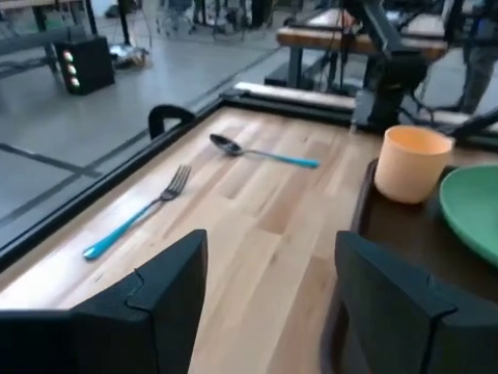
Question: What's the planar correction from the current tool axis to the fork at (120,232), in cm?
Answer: left 17.6, then down 14.6

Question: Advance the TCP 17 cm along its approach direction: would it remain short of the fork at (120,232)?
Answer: Yep

